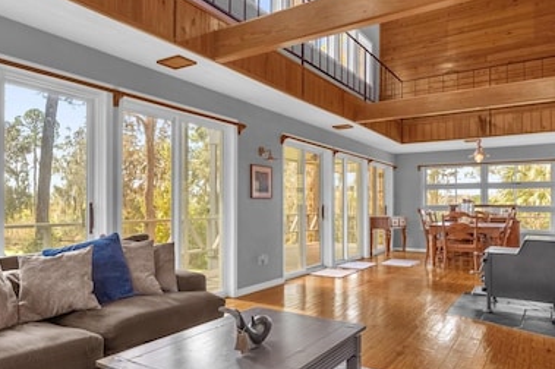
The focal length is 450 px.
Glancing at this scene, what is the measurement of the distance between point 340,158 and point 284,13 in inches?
192

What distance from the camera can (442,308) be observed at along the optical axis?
4990 millimetres

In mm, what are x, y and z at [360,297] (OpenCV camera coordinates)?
(930, 1326, 5388)

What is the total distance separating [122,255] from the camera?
10.2 feet

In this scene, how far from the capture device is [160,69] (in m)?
4.14

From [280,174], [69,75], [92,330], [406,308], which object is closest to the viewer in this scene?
[92,330]

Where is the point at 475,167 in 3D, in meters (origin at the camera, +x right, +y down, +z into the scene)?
(4.08, -0.33, 10.40)

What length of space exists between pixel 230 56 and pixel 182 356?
2757mm

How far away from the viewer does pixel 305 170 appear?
722 cm

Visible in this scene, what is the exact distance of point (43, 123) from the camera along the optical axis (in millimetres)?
3195

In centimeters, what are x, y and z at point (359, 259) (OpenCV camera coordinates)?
(150, 145, 889)

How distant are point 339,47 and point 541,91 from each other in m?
3.01

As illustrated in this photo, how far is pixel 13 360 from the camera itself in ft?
5.98

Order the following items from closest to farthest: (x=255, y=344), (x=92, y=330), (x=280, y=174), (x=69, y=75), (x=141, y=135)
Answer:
1. (x=255, y=344)
2. (x=92, y=330)
3. (x=69, y=75)
4. (x=141, y=135)
5. (x=280, y=174)

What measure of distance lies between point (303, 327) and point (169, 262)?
4.93 feet

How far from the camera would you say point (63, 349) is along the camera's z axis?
6.71ft

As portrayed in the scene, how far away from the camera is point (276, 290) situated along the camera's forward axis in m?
5.63

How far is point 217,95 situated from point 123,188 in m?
1.69

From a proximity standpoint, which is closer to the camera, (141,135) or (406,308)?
(141,135)

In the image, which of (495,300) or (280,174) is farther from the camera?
(280,174)

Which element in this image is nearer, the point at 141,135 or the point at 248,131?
the point at 141,135

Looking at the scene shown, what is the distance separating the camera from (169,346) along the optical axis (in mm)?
1894

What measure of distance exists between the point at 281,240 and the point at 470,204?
5155 millimetres
